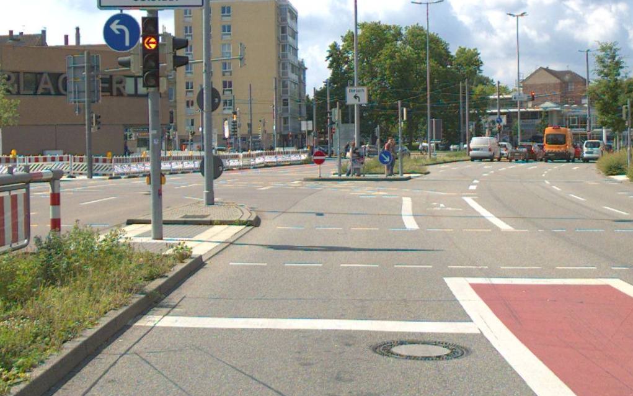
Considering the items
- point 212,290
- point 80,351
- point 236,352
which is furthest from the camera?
point 212,290

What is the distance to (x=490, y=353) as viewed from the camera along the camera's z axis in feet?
24.6

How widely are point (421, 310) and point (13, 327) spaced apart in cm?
383

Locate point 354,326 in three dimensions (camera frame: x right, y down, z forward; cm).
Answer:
(33, 104, 855)

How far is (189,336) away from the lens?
8.14 meters

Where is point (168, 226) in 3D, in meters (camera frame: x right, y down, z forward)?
(-2.75, 0.51, 18.65)

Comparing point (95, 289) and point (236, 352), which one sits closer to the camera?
point (236, 352)

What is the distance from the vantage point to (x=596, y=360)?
7.16 metres

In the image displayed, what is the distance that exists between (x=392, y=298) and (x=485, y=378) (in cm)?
367

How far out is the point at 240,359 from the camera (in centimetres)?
715

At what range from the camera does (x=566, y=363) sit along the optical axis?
279 inches

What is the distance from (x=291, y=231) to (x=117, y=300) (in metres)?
9.53

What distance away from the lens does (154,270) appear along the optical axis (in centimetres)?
1088

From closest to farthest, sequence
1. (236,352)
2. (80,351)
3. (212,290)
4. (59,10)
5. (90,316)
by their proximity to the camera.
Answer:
(80,351), (236,352), (90,316), (212,290), (59,10)

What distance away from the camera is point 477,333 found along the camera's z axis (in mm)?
8318

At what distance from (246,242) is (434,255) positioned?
130 inches

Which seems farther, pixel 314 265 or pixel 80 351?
pixel 314 265

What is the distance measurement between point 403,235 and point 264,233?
2.43 meters

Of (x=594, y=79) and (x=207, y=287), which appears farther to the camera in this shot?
(x=594, y=79)

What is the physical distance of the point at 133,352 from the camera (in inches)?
292

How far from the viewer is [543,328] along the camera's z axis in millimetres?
8410

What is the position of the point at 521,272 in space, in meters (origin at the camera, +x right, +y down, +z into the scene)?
(2.51, 0.87, 12.26)

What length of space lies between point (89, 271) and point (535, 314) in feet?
13.9
